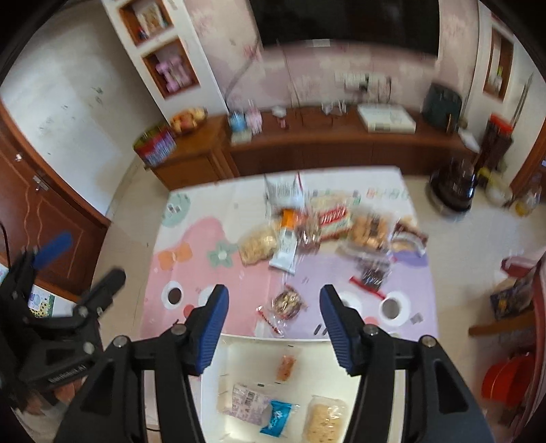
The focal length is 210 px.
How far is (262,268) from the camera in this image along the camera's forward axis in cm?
42.5

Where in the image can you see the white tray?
(246, 351)

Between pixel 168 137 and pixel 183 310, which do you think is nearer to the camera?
pixel 183 310

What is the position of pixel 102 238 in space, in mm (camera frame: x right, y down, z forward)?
(-1792, 39, 1630)

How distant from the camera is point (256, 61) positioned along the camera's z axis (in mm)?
948

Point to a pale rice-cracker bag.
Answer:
(322, 423)

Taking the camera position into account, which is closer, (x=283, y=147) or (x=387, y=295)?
(x=387, y=295)

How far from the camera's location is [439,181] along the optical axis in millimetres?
993

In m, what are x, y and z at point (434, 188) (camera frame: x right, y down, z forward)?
(1.041, -0.296, 1.032)

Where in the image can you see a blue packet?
[278, 417]

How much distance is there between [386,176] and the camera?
1.534 feet

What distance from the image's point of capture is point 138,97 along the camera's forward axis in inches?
71.21

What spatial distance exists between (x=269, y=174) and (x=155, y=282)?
3.486 feet

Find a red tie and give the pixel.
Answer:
(269,320)

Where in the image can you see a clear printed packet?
(244, 401)

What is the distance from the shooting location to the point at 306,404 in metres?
0.276

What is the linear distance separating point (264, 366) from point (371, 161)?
4.063 ft

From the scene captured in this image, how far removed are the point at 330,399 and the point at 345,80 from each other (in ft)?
5.001

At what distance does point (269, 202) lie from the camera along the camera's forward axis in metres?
0.462

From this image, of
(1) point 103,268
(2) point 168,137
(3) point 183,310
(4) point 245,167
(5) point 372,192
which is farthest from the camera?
(1) point 103,268

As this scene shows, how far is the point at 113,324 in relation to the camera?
45.08 inches

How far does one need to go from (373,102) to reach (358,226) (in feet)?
4.214

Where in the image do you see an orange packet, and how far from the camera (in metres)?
[285,367], 0.310 metres
